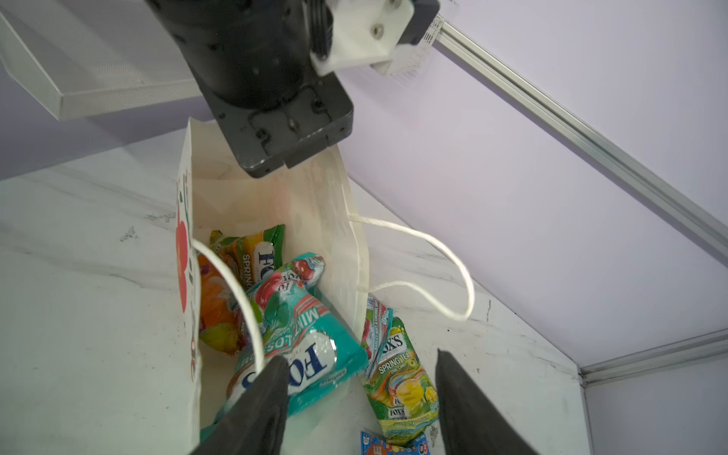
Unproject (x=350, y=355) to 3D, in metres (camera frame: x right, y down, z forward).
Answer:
(-0.007, 0.090, 0.181)

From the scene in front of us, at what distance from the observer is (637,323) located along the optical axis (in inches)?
22.82

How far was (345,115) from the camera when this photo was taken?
0.440 feet

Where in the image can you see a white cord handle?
(232, 283)

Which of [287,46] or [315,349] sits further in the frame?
[315,349]

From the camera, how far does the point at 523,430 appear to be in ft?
1.630

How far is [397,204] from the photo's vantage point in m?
0.737

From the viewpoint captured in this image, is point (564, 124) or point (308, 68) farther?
point (564, 124)

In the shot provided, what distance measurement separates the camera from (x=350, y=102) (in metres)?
0.135

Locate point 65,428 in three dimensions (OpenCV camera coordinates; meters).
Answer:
(-0.315, 0.210, 0.273)

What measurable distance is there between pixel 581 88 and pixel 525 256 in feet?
1.160

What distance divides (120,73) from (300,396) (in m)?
0.575

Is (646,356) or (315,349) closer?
(315,349)

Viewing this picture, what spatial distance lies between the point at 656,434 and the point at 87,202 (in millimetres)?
1145

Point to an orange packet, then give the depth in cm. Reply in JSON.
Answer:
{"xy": [214, 303], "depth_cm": 28.6}

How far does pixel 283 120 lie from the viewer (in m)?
0.131

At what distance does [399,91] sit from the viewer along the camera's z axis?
1.940 feet

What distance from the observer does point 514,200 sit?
1.902 feet

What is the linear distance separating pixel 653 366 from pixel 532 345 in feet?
0.794
